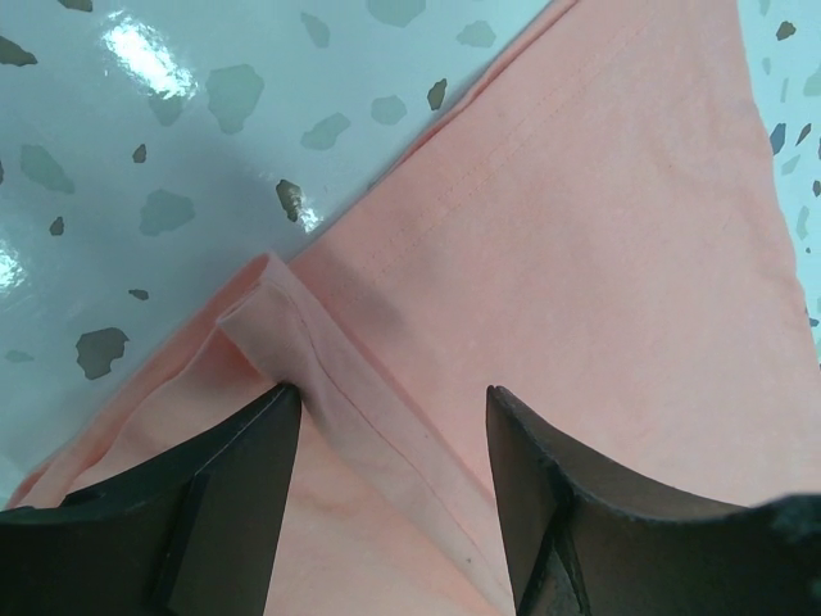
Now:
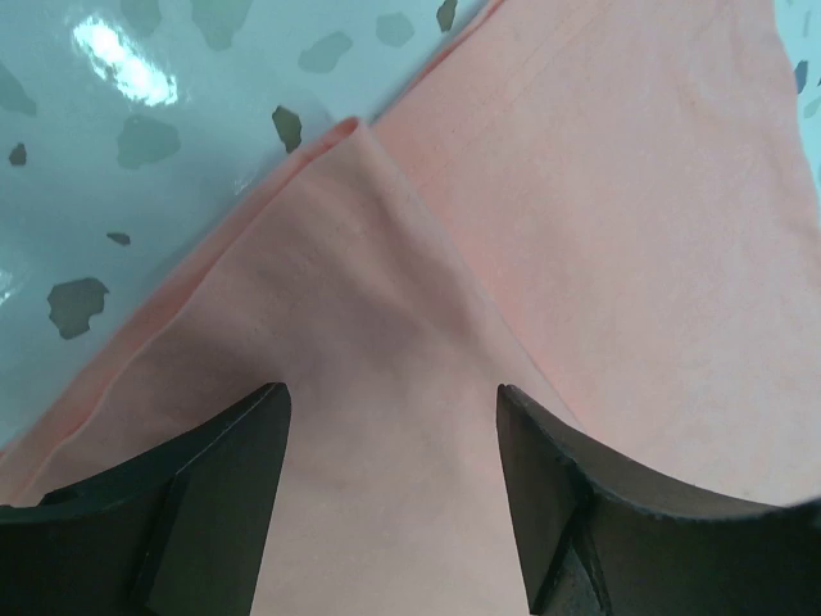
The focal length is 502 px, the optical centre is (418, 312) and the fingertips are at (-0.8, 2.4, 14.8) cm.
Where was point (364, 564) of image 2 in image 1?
[350, 578]
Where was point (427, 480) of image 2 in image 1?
[415, 501]
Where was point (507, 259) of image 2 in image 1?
[488, 309]
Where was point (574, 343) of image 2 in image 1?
[550, 383]
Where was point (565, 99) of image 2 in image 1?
[545, 166]
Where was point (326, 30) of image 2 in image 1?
[327, 112]
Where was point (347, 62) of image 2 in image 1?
[345, 139]
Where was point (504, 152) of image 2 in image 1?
[487, 214]
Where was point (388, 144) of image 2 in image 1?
[377, 211]
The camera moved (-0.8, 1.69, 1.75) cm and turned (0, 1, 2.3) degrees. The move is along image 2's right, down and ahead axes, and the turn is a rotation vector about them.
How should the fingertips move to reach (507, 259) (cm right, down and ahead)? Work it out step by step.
Same point in image 1: (488, 309)
Lens distortion: small
With the camera's turn undone = (488, 309) rotated by (0, -1, -2.3) degrees = (479, 306)
Disparity in y = 306 - 259 = 47 px
Pixels from centre = 306 - 312 = -6 px
Depth = (focal length · move down - pixels from centre · move ahead) / disparity = (502 · 1.69 - (-6) · 1.75) / 47 = (848.38 - (-10.5)) / 47 = 858.88 / 47 = 18.3 cm
Right of the camera = (x - centre x) · depth / focal length = (507 - 418) · 18.3 / 502 = 3.2 cm
Down from the camera = (y - centre y) · depth / focal length = (259 - 312) · 18.3 / 502 = -1.9 cm
Offset = (right, down, depth) - fingertips = (3.2, -1.9, 18.3) - (-0.8, 2.4, 14.8) = (4.0, -4.3, 3.5) cm
Between the fingers? no
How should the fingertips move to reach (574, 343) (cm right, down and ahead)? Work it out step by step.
Same point in image 1: (550, 383)
Lens distortion: small
With the camera's turn undone = (550, 383) rotated by (0, -1, -2.3) degrees = (543, 378)
Disparity in y = 378 - 343 = 35 px
Pixels from centre = 378 - 312 = 66 px
Depth = (focal length · move down - pixels from centre · move ahead) / disparity = (502 · 1.69 - 66 · 1.75) / 35 = (848.38 - 115.5) / 35 = 732.88 / 35 = 20.9 cm
Right of the camera = (x - centre x) · depth / focal length = (574 - 418) · 20.9 / 502 = 6.5 cm
Down from the camera = (y - centre y) · depth / focal length = (343 - 312) · 20.9 / 502 = 1.3 cm
Offset = (right, down, depth) - fingertips = (6.5, 1.3, 20.9) - (-0.8, 2.4, 14.8) = (7.3, -1.1, 6.1) cm
Between the fingers? no
